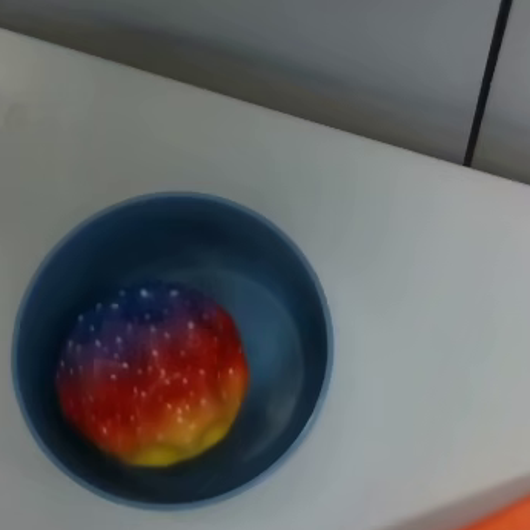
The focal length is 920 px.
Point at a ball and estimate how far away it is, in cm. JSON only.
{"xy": [152, 377], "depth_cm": 33.8}
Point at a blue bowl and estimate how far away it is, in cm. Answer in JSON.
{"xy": [203, 241], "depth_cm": 36.4}
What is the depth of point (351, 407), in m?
0.37
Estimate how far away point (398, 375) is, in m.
0.38
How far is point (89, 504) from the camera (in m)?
0.37
